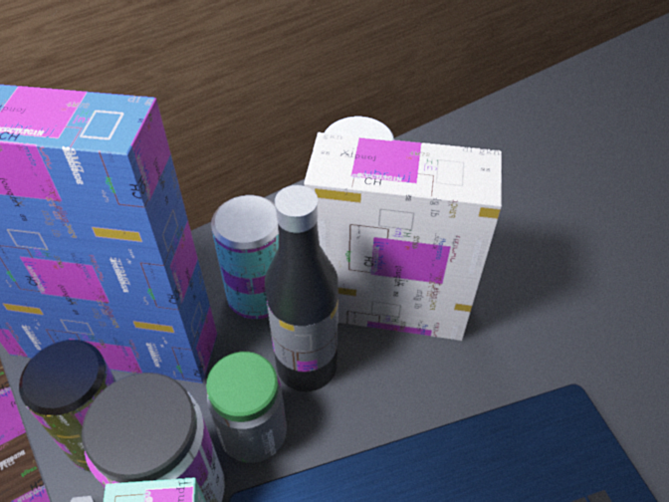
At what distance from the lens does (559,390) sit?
1.975 feet

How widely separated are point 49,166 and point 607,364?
0.53 m

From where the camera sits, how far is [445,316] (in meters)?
0.62

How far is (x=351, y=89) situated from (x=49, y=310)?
0.84m

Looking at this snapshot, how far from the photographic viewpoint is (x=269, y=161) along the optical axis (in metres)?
1.25

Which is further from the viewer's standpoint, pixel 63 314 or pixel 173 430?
pixel 63 314

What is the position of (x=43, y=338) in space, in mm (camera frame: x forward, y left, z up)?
(594, 275, -82)

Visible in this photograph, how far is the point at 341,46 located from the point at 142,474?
916mm

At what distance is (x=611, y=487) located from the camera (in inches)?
21.52

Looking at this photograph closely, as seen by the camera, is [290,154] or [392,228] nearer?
[392,228]

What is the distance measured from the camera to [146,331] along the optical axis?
55.3 cm

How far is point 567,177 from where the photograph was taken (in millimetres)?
795

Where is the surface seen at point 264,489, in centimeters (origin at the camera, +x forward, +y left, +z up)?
(54.1, 5.9, -20.1)

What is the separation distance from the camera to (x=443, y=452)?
1.849ft

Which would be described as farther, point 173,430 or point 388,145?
point 388,145

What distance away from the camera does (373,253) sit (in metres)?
0.57

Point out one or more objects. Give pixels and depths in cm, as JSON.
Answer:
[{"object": "jar", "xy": [247, 406], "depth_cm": 49.7}, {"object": "box", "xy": [48, 215], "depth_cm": 44.6}, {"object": "can", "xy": [65, 391], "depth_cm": 47.6}, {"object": "bottle", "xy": [302, 295], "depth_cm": 49.8}]

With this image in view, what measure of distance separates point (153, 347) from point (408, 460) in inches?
9.68
